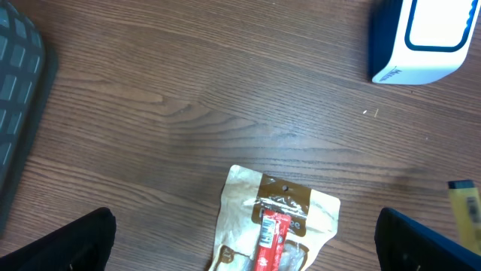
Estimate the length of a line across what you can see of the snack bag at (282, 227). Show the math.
Actual span ~ 15.2 cm
Opposite edges: (218, 217), (333, 236)
Span in the image = sqrt((333 - 218)**2 + (236 - 217)**2) = 117 px
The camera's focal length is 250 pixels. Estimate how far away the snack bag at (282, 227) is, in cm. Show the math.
Distance from the camera = focal length * actual span / span in the image = 250 * 15.2 / 117 = 32.5 cm
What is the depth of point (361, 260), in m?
0.329
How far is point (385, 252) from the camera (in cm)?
8.2
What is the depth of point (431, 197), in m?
0.335
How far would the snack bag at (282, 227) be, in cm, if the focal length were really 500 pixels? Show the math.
Distance from the camera = focal length * actual span / span in the image = 500 * 15.2 / 117 = 65.0 cm
